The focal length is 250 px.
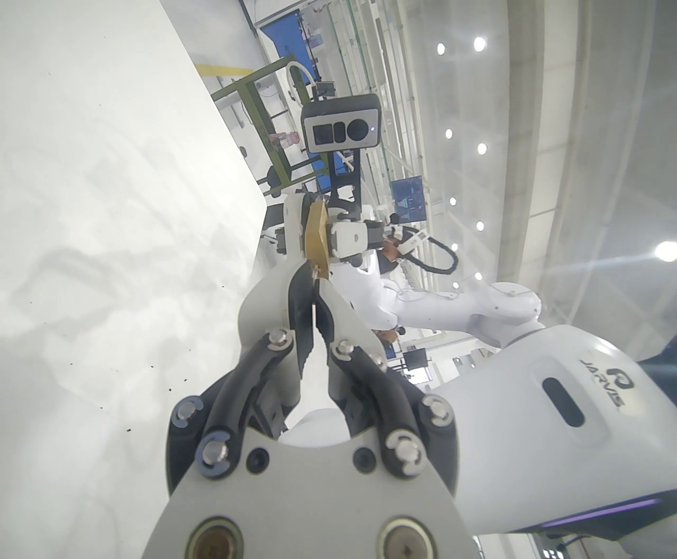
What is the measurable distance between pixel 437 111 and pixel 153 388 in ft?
18.42

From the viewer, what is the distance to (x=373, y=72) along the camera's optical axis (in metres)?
4.30

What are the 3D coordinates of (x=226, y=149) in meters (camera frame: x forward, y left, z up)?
(0.524, 0.197, 0.279)

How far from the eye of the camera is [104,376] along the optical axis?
17.9cm

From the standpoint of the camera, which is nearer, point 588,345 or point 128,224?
point 128,224

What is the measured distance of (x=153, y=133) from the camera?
0.31m

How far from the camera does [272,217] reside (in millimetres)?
1952

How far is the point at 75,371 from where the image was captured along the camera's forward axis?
16.1 centimetres

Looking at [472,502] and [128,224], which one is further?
[472,502]

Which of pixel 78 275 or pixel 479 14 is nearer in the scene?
pixel 78 275

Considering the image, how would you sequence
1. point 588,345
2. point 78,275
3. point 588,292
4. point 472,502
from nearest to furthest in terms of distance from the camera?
point 78,275, point 472,502, point 588,345, point 588,292

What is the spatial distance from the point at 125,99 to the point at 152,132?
43 mm

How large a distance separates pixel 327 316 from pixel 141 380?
0.635 ft

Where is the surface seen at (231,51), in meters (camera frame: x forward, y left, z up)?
(3.088, 1.144, 2.974)

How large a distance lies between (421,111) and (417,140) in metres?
0.48

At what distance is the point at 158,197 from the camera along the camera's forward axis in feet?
0.96

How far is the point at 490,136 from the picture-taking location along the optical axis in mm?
3757

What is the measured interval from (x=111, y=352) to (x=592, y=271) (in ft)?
16.37

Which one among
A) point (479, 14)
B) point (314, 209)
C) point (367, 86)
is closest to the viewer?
point (314, 209)

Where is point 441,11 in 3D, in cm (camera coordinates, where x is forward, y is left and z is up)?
(337.9, -179.3, 398.3)

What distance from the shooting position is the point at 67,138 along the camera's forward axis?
198 millimetres

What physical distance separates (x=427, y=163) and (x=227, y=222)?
5637 millimetres

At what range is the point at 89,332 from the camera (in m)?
0.18
